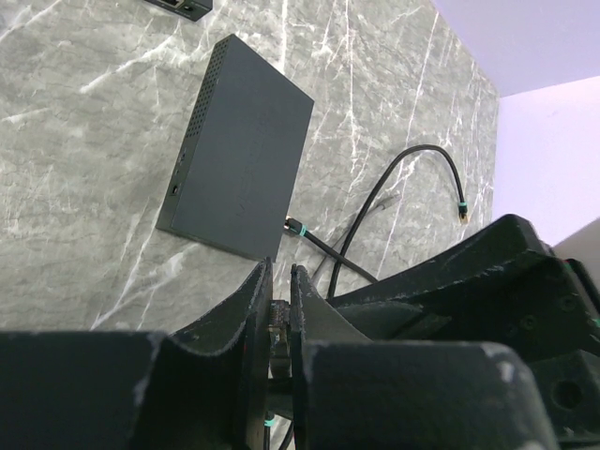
pixel (133, 93) depth ... 10.0 inches
sensor-to-pixel (57, 273) distance ... 8.8 inches
pixel (40, 121) to pixel (475, 277) dist ... 9.8 inches
